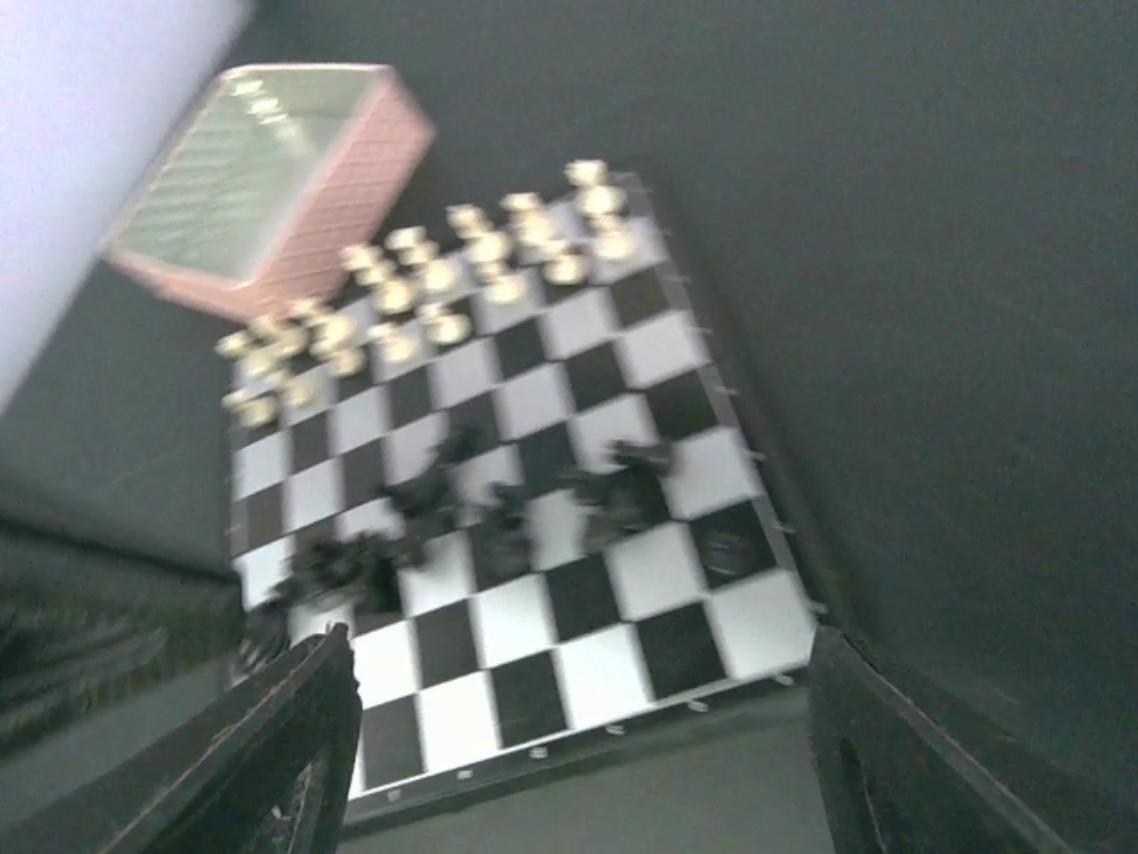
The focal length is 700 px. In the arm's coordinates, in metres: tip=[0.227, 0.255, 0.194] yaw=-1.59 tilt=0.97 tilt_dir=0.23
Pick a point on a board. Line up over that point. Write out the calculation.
Board: at (495, 676)
Spot straight below the gripper: (758, 742)
Gap right in the picture ≈ -0.100 m
Gap up in the picture ≈ 0.025 m
Picture right, in the arm's axes = (cos(yaw), sin(yaw)) = (cos(-1.59), sin(-1.59)) = (-0.019, -1.000)
Picture up, in the arm's axes = (-sin(yaw), cos(yaw)) = (1.000, -0.019)
Move = gap right * picture right + gap up * picture up = -0.100 * (-0.019, -1.000) + 0.025 * (1.000, -0.019) = (0.027, 0.100) m
New position = tip + move = (0.227, 0.255) + (0.027, 0.100) = (0.254, 0.355) m
Distance to move = sqrt(0.027^2 + 0.100^2) = 0.104 m
Lined up already (within 0.02 m)? 0.104 >= 0.02, so no
